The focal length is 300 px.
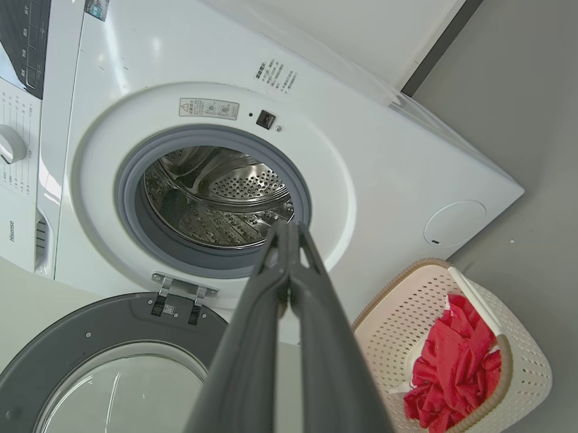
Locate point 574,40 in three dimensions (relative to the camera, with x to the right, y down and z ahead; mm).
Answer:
(548, -338, 547)

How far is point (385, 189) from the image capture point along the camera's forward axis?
491mm

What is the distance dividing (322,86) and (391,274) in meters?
0.414

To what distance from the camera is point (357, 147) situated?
1.448ft

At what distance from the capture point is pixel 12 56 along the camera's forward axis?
13.94 inches

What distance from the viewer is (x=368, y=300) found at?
679mm

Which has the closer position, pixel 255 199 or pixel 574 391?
pixel 574 391

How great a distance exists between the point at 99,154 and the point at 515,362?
2.047 feet

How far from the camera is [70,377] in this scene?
482 mm

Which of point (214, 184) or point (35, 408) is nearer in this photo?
point (35, 408)

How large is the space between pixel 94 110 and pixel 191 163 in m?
0.493

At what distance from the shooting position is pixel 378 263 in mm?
602

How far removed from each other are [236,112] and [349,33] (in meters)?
0.641

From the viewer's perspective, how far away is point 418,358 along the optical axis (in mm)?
575

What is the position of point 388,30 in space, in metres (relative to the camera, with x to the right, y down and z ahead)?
(0.287, -0.545, 0.860)

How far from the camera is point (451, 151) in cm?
45.7

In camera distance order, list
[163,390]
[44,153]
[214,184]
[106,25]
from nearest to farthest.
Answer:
[106,25], [44,153], [163,390], [214,184]

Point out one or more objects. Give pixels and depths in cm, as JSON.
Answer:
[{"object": "door", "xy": [82, 325], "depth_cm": 51.9}]
